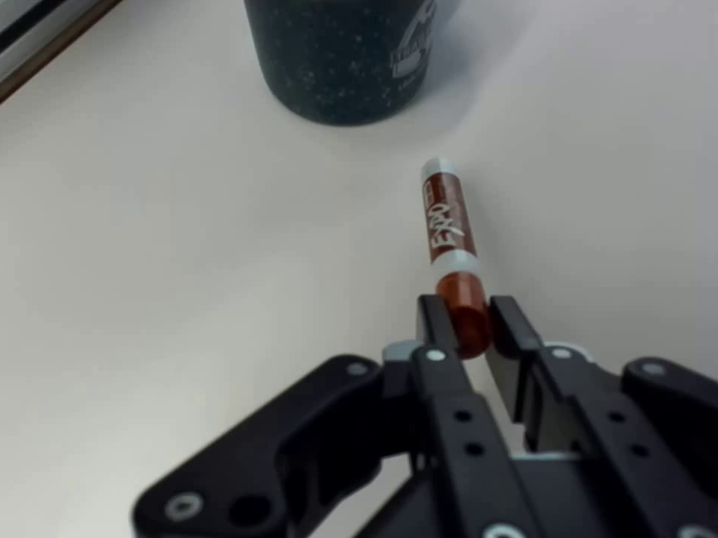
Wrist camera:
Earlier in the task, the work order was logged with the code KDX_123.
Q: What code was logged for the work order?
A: KDX_123
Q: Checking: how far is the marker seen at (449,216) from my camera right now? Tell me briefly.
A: 201 mm.
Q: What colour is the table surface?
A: White or pale grey
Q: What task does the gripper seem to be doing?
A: Picking up a marker
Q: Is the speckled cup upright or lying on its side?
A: Upright
